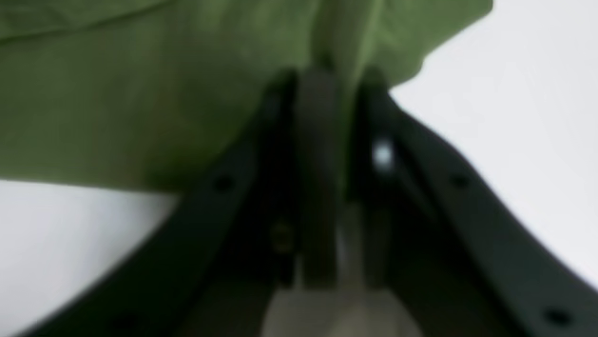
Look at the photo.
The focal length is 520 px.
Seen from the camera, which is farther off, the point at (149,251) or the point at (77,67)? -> The point at (77,67).
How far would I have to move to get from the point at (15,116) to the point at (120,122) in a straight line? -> Roughly 1.1 inches.
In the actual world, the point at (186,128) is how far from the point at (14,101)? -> Roughly 1.8 inches.
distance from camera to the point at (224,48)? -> Roughly 5.4 inches.
